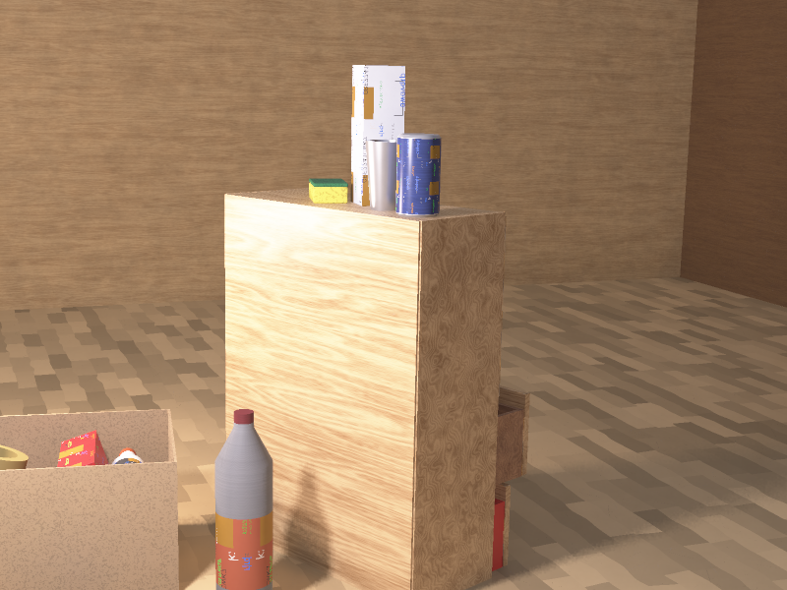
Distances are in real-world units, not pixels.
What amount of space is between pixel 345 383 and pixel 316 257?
0.206 m

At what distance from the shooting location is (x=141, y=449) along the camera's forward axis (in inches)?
84.02

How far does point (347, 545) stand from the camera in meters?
1.929

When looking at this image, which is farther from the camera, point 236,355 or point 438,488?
point 236,355

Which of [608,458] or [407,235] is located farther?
[608,458]

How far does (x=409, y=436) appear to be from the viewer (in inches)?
70.74

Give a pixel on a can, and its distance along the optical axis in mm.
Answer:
(418, 175), 1760 mm

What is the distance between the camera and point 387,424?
6.002 feet

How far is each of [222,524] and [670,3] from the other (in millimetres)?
3586

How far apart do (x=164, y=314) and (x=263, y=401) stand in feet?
6.797

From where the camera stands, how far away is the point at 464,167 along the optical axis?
456.2 centimetres

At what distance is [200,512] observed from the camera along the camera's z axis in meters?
2.239

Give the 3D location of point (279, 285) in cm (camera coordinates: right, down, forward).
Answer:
(-18.9, -1.6, 197.6)

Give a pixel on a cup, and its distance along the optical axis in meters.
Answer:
(382, 173), 1.835 meters

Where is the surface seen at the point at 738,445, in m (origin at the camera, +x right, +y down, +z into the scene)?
(0.787, 0.345, 2.715)

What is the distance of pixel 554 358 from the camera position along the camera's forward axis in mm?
3520

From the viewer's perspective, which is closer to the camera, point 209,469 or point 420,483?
point 420,483

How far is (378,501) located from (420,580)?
137 millimetres

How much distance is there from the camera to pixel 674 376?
3.339 m
